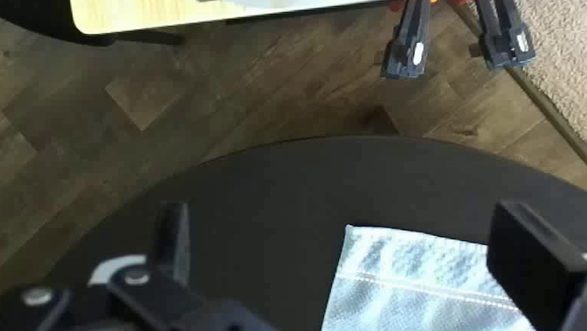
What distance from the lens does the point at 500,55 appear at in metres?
0.611

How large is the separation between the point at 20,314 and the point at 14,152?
169.7 cm

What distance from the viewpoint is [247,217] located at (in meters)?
0.667

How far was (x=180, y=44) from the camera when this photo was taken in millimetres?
1489

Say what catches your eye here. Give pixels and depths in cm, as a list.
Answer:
- blue towel (401,287): 65.8 cm
- round table (272,204): 66.3 cm

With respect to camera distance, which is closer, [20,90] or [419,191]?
[419,191]

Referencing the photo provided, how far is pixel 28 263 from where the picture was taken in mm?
1659

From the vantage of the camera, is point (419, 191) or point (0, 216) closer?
point (419, 191)

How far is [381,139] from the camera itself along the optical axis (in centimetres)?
65.0

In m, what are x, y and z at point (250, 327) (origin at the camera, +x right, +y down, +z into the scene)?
(-0.007, 0.027, 0.092)

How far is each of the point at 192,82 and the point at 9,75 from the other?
0.551 meters

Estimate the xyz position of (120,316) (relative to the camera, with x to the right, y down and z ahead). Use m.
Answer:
(-0.035, 0.030, 0.108)

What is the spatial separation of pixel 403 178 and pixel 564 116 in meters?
0.972

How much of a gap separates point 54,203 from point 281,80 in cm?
77.4

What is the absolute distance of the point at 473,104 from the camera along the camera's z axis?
1463mm

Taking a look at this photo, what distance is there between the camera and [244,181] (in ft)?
2.177

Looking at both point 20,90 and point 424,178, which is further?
point 20,90

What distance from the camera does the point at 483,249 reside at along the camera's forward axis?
646mm
